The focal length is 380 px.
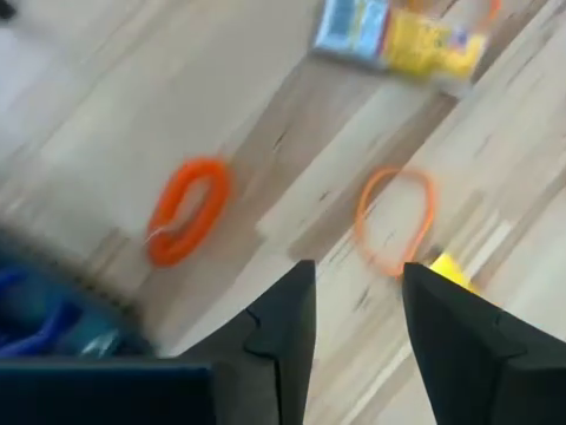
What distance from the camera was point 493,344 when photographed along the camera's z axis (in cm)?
5.8

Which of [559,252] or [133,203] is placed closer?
[133,203]

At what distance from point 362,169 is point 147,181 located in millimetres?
123

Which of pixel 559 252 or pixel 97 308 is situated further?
pixel 559 252

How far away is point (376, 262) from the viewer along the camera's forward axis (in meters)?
0.236

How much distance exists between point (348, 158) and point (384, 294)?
0.089 metres

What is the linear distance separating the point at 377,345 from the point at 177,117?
0.183m

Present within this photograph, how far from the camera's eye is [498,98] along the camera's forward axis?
0.236m

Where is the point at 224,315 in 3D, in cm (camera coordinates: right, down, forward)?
(-3.3, 6.0, 22.8)

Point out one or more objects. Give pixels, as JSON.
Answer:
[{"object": "thick orange band", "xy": [188, 211]}, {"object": "thin orange band", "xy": [396, 221]}]

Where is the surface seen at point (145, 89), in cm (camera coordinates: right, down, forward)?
(-7.2, -6.6, 21.2)

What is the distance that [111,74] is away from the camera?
0.210 meters

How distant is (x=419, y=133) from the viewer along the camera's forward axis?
0.760 feet

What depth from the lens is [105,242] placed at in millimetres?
217

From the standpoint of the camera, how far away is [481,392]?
60 mm

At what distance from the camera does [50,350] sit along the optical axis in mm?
206

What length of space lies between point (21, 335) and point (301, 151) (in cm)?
17.8

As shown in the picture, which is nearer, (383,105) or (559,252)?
(383,105)
